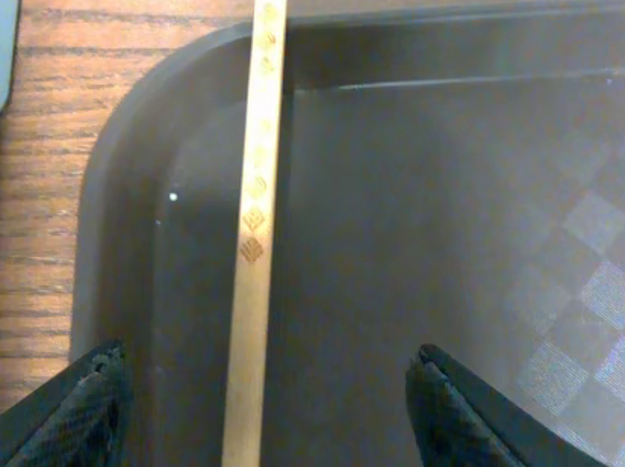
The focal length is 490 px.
Wrist image vertical direction from the tool axis for the black tray near 503,132: up
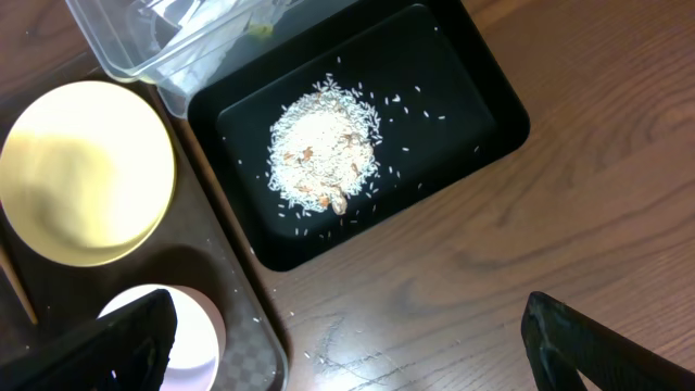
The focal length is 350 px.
Wrist image vertical direction from the tool axis for the black tray near 406,43: up
